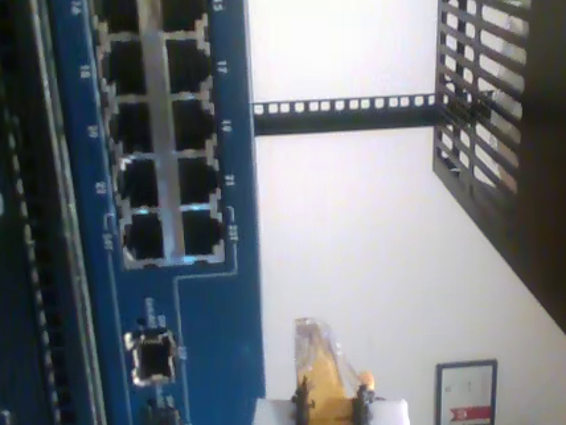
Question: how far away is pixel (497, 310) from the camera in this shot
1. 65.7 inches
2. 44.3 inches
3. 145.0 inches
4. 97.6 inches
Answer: 3

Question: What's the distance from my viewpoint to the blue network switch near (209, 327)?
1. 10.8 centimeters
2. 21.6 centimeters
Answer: 2

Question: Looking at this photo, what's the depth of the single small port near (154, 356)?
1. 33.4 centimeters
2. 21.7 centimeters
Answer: 2

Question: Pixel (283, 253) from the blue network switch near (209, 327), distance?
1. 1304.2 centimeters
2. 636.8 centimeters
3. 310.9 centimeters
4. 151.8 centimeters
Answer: 3

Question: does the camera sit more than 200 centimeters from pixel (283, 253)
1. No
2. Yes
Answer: 2

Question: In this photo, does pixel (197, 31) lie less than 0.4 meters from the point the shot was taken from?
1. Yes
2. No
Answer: 1

